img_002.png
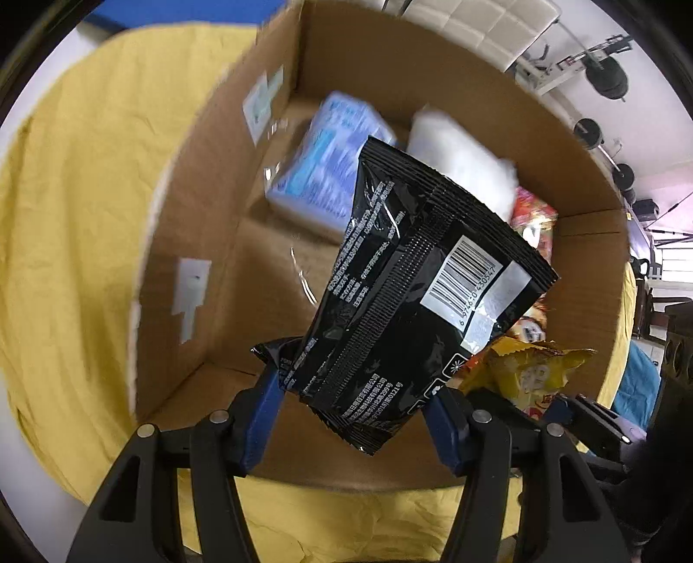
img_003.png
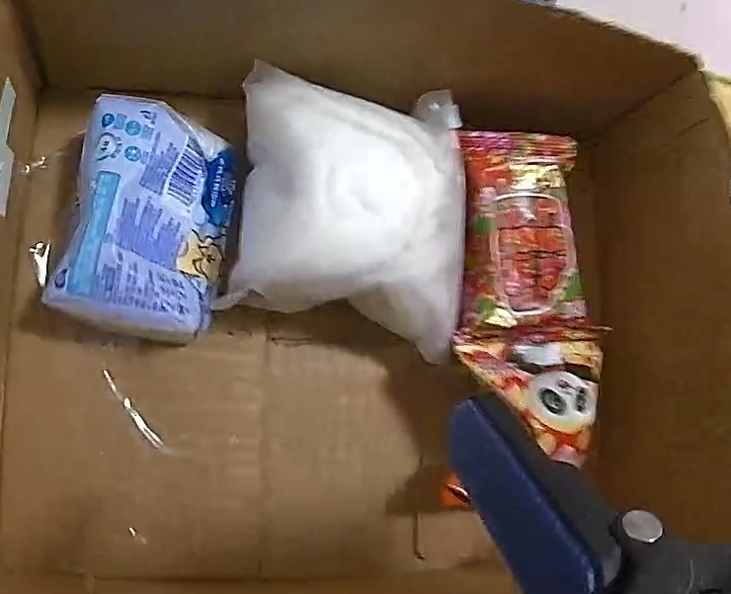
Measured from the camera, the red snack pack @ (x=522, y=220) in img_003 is 28.5cm away.
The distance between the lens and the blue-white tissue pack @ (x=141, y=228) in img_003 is 22.3cm.
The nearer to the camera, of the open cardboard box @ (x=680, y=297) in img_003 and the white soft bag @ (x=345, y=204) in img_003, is the white soft bag.
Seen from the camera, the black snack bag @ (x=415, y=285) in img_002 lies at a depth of 8.0cm.
